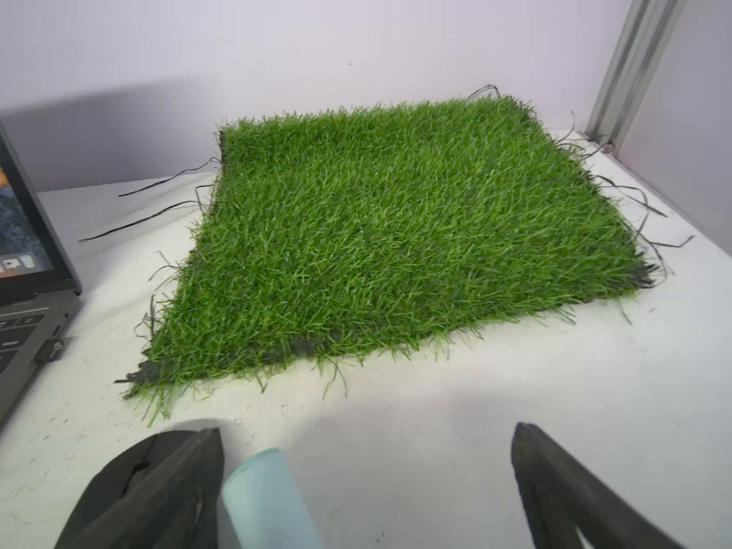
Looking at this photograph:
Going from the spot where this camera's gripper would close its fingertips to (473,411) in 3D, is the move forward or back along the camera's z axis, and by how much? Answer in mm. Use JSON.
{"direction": "forward", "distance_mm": 64}

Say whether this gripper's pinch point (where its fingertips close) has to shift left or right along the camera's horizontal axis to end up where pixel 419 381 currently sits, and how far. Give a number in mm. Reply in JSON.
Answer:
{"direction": "right", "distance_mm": 30}

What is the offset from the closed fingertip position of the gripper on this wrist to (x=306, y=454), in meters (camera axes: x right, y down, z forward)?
(-0.029, 0.034, 0.057)

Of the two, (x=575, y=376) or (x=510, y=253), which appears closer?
(x=575, y=376)

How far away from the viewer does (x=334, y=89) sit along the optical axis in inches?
13.57

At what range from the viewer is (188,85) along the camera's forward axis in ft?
1.095

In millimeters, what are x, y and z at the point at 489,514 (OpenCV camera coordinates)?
(52, 95, 133)

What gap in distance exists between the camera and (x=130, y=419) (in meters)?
0.172

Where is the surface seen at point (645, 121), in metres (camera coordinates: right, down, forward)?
(0.305, -0.155, 0.334)

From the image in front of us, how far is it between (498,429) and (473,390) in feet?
0.068

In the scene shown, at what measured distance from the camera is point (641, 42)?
31.1 cm

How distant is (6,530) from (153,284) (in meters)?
0.143

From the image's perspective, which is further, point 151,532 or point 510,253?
point 510,253

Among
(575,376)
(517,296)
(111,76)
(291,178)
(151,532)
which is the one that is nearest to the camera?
(151,532)

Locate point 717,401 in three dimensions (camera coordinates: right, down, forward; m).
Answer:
(0.173, 0.058, 0.154)

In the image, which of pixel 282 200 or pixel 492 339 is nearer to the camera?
pixel 492 339

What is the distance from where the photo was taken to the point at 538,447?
0.084m

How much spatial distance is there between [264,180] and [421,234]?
157 millimetres

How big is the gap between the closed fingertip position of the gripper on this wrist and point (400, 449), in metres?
0.066

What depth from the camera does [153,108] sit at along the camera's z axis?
34.6cm

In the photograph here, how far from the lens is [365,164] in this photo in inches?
11.30

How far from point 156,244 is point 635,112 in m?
0.516

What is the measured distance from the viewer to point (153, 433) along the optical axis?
0.546ft

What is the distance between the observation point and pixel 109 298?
0.236 metres

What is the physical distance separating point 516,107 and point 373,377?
1.026 ft

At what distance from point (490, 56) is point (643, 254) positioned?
0.251 m

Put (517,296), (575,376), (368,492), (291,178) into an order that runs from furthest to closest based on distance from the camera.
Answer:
(291,178), (517,296), (575,376), (368,492)
